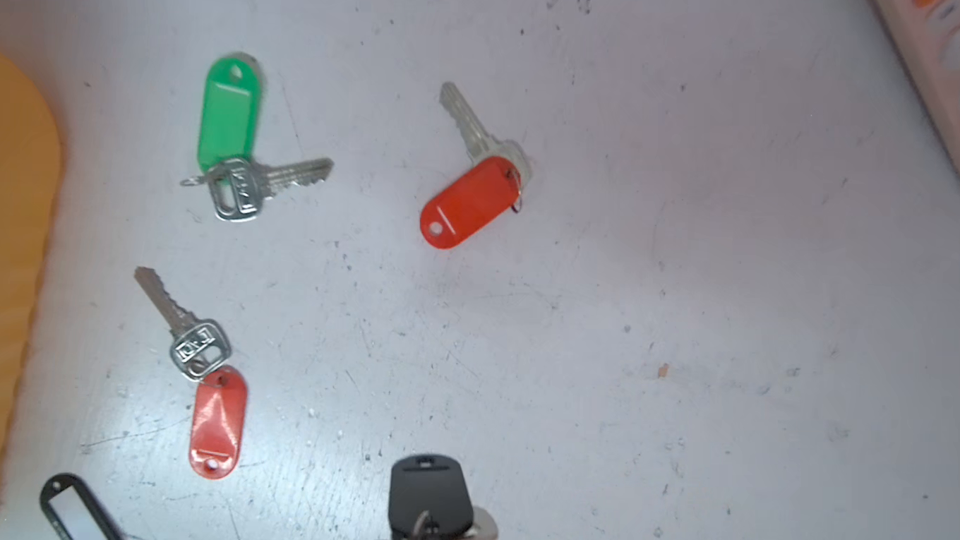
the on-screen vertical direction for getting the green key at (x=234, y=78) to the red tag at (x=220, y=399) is down
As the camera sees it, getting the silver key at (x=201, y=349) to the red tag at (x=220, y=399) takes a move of 1 cm right, 2 cm down and 0 cm forward.
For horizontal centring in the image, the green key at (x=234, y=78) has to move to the right.
